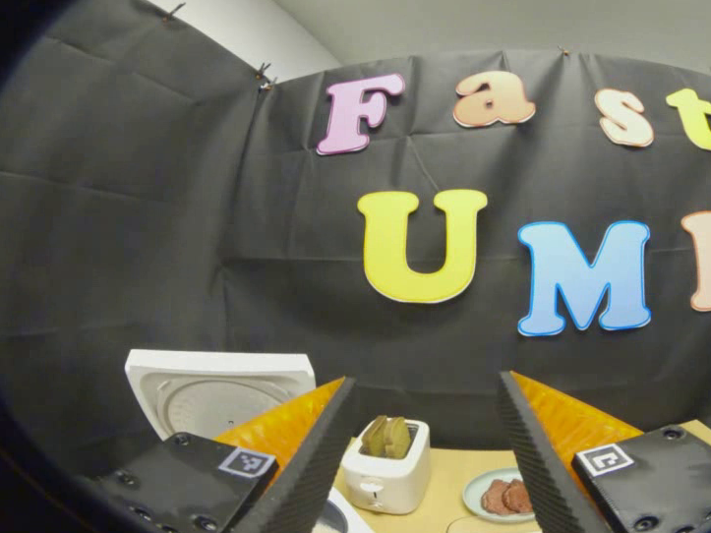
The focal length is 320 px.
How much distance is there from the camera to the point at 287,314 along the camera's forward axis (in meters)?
0.969

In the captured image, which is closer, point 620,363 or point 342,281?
point 620,363

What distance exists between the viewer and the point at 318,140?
1.029 m

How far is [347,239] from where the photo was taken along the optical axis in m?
0.926

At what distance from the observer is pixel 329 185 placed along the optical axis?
98.0cm

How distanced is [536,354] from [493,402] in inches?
7.43

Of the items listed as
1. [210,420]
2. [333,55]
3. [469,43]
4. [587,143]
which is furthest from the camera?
[333,55]

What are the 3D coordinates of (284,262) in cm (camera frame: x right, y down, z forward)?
(-23.0, -1.3, 99.8)

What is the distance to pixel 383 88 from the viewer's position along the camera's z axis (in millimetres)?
944

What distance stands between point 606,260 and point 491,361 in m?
0.417

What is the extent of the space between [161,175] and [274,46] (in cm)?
159.0

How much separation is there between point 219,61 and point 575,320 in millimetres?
1610

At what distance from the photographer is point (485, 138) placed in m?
0.781

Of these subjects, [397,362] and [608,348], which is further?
[397,362]

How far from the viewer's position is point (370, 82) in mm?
967

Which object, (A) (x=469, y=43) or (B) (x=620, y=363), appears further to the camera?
(A) (x=469, y=43)

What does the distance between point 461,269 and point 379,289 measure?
0.235 metres

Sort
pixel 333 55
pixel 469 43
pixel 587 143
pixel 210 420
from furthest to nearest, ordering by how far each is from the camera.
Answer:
pixel 333 55 → pixel 469 43 → pixel 587 143 → pixel 210 420

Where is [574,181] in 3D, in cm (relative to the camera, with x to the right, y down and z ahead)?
(56.6, -25.2, 64.7)

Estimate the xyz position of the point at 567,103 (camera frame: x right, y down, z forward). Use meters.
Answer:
(0.609, -0.557, 0.657)

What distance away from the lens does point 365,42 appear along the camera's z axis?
2.010 m

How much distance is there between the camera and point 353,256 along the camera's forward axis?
35.85 inches

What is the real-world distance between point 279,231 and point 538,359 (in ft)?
2.904
